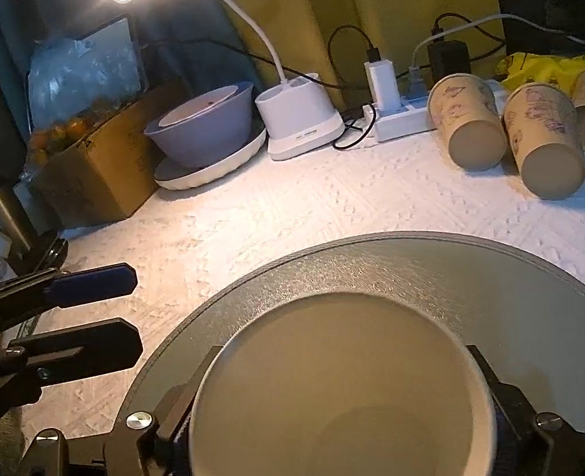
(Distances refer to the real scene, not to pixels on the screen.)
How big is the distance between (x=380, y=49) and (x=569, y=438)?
1.442 feet

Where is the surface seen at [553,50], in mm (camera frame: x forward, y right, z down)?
(312, 322, -251)

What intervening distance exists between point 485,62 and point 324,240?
0.331 m

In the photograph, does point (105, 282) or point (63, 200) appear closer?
point (105, 282)

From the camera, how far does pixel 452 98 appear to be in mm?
273

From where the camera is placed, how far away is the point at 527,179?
0.691 ft

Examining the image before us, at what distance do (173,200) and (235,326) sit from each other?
0.895ft

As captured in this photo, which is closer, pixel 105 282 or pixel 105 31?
pixel 105 282

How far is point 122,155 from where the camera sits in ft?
1.455

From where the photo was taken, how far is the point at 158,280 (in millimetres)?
313

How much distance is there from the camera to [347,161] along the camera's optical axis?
0.369 metres

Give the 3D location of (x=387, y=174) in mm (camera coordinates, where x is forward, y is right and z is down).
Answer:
(320, 89, -61)

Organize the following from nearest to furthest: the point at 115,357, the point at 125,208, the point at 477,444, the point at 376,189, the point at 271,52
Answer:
1. the point at 477,444
2. the point at 115,357
3. the point at 376,189
4. the point at 271,52
5. the point at 125,208

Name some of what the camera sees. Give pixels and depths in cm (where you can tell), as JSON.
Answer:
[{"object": "round grey mat", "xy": [549, 293], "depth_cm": 15.4}, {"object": "white paper cup", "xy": [343, 431]}, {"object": "white tablecloth", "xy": [292, 219], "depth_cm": 31.6}]

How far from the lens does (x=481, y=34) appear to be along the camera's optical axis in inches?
13.05

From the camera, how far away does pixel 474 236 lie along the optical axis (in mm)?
212

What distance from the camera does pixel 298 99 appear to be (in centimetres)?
42.8

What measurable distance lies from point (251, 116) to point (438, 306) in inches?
14.55
